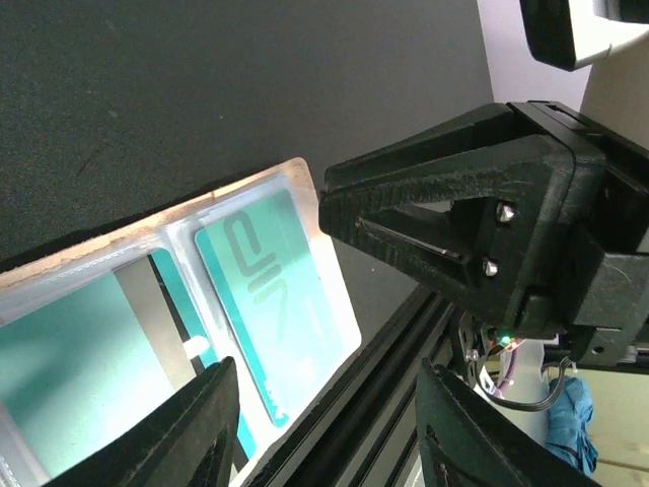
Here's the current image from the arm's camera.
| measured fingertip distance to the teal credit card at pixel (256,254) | 0.073 metres |
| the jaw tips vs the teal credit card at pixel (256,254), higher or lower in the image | lower |
